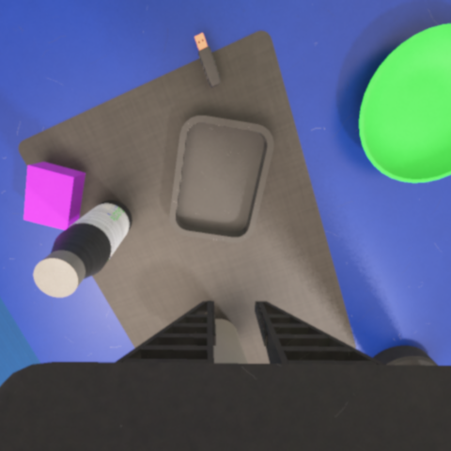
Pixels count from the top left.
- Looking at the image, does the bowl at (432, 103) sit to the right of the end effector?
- Yes
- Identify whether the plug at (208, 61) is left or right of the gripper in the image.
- Left, judging by the image.
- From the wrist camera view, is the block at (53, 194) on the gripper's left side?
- Yes
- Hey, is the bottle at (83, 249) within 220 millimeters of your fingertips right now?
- Yes
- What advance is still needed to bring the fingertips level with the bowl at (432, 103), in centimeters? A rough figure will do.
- About 21 centimeters along the axis.
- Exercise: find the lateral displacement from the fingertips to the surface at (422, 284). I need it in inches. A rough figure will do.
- That's 10 inches to the right.
